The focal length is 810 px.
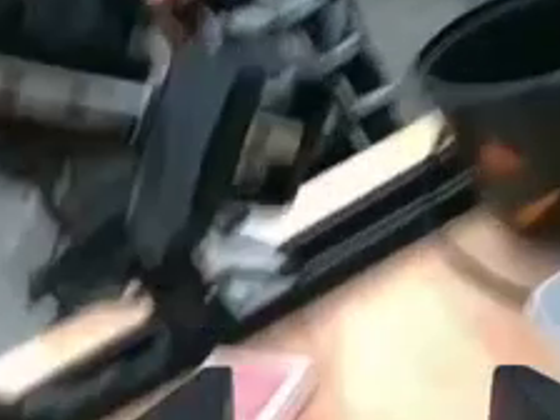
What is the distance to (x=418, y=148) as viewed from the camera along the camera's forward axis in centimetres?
71.6

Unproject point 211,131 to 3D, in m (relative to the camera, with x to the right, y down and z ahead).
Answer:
(-0.019, -0.022, 0.226)

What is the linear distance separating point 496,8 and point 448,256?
0.580 feet

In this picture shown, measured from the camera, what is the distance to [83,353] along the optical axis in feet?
2.167

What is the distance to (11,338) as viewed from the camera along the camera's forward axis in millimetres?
2612

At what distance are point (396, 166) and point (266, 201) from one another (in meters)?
0.436

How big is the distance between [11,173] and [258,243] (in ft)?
1.328

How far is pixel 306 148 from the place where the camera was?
277mm

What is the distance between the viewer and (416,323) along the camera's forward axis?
0.535 m

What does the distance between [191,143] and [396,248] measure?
41.5cm

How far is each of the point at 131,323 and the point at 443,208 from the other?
0.271 m

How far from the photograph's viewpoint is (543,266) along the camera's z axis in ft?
1.715

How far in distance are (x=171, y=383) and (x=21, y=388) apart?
0.137 metres

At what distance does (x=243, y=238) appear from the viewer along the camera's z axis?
673 mm

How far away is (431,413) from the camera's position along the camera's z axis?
0.460m

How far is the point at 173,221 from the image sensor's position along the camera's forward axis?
0.196 meters

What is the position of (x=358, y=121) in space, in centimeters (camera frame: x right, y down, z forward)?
(21.9, -24.3, 225.7)

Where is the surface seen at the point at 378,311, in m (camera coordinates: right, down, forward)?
(0.070, 0.072, 0.566)
